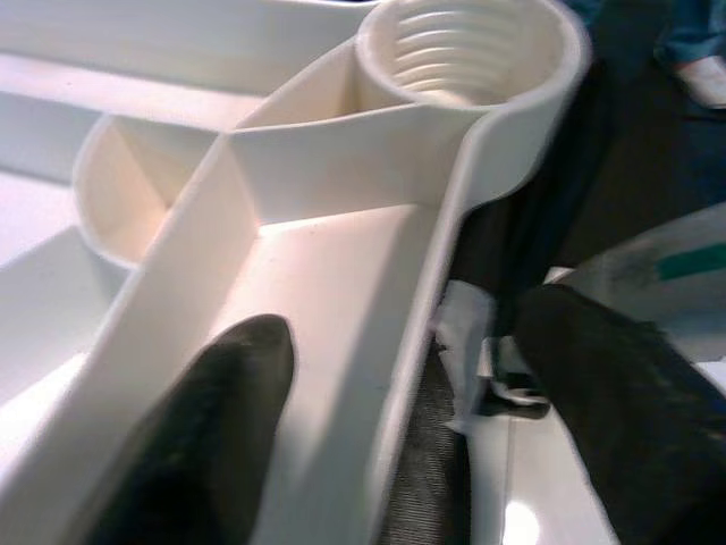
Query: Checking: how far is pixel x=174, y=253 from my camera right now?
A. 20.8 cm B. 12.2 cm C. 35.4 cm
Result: B
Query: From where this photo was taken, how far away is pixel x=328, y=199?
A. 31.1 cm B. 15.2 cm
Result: B
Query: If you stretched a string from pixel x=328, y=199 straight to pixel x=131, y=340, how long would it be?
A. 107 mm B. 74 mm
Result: B
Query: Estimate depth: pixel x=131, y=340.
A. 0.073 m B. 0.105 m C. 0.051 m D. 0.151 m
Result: B
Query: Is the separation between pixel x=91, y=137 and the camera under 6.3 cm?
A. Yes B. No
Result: B
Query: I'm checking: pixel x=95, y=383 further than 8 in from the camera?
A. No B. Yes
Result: A
